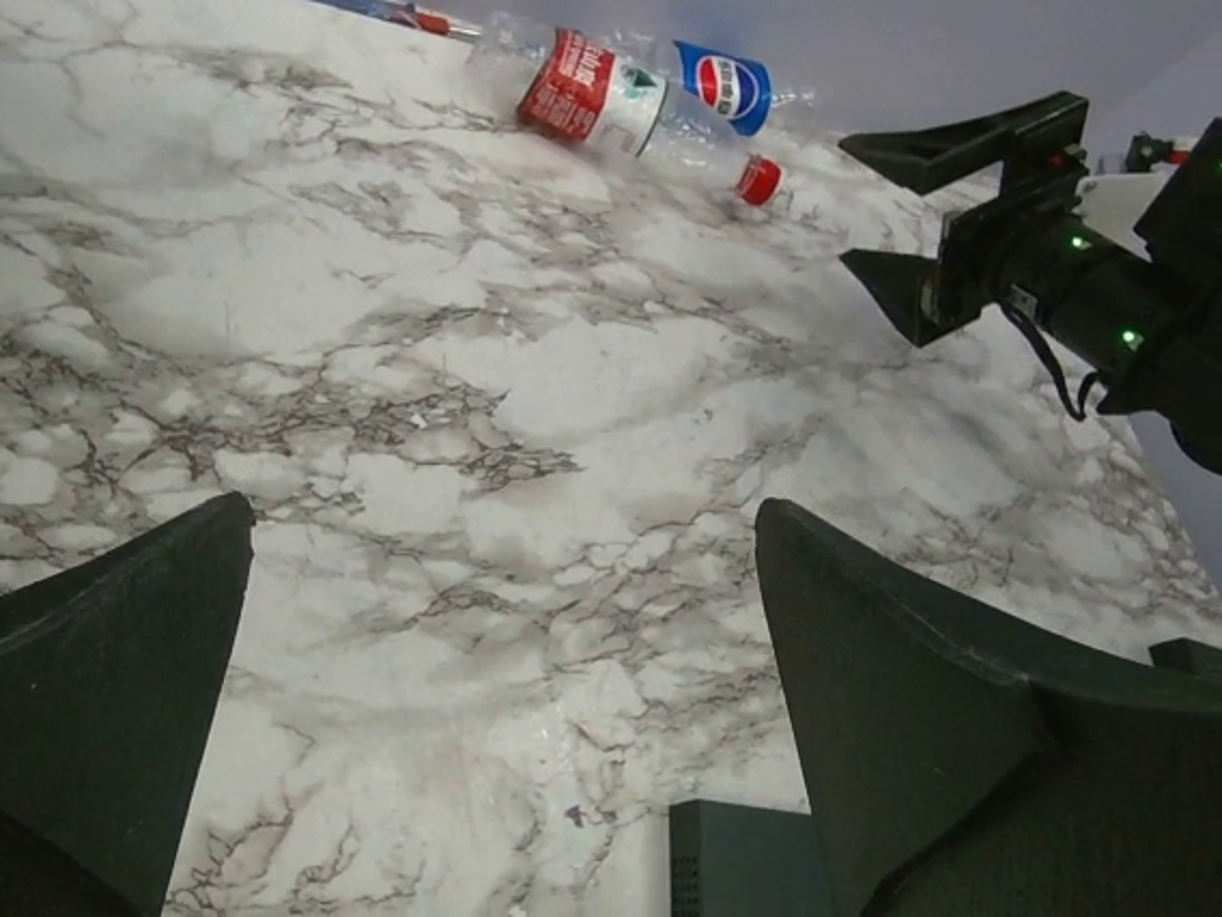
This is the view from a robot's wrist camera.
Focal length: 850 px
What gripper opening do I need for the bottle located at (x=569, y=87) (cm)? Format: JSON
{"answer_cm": 6.2}
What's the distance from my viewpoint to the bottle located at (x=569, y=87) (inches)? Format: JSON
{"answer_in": 21.2}
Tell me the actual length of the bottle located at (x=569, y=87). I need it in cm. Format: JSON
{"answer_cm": 22.7}
